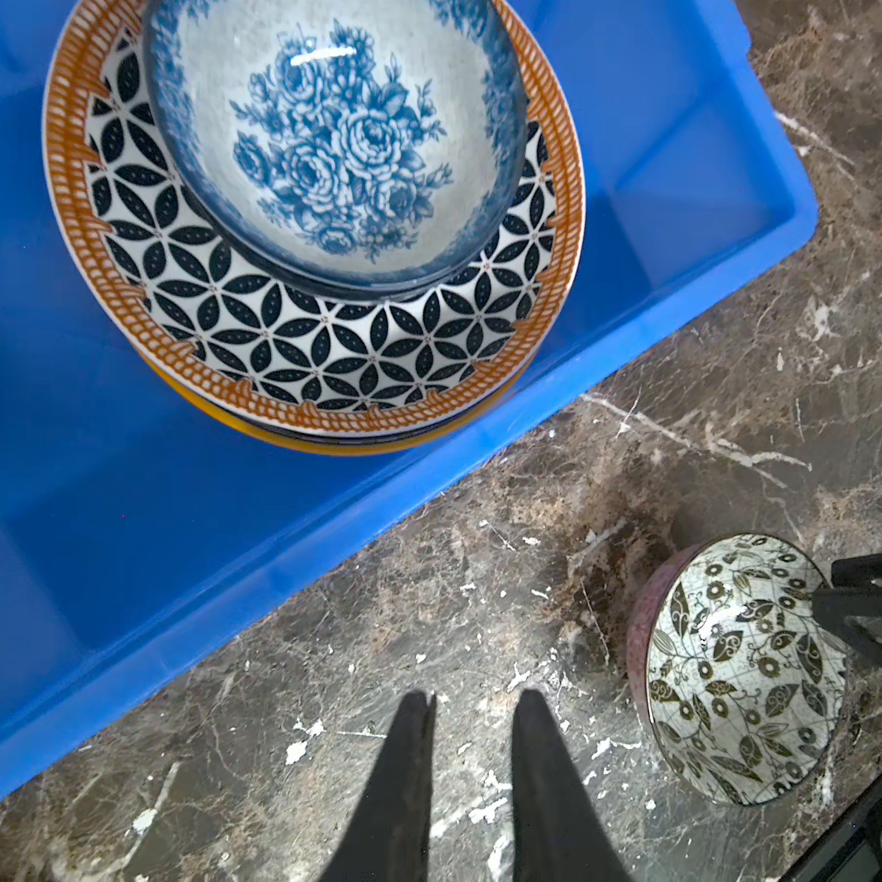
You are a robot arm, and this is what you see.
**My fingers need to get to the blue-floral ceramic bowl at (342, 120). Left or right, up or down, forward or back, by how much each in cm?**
4.8 centimetres to the left, then 10.6 centimetres up, then 17.0 centimetres forward

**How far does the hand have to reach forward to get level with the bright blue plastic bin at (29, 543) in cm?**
Approximately 10.5 centimetres

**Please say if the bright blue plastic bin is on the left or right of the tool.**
Left

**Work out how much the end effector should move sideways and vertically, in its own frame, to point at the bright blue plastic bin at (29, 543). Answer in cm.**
18.0 centimetres to the left, then 3.9 centimetres down

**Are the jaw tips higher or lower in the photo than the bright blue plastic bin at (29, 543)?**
Lower

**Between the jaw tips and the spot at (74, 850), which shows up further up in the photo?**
The jaw tips

